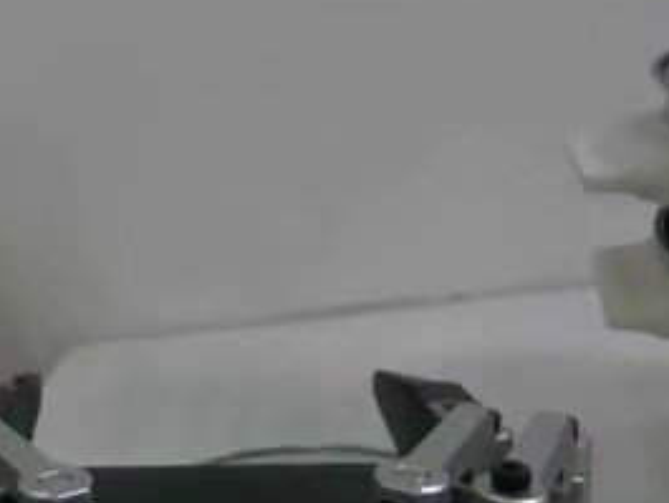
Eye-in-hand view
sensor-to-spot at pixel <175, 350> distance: 27.9 in
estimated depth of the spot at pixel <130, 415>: 23.8 in
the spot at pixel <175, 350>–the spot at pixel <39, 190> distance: 7.5 in
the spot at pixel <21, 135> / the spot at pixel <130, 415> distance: 10.9 in
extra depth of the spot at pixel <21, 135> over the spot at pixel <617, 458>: 7.9 in
